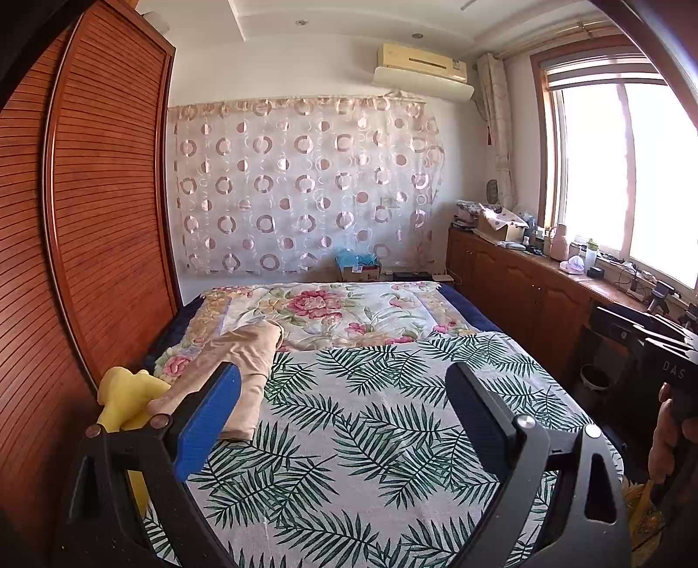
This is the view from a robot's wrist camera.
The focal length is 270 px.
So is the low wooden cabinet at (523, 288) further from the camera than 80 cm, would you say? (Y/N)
Y.

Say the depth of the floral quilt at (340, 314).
Roughly 124 cm.

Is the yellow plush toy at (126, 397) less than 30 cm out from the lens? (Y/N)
N.

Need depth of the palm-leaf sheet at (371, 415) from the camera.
Roughly 36 cm.

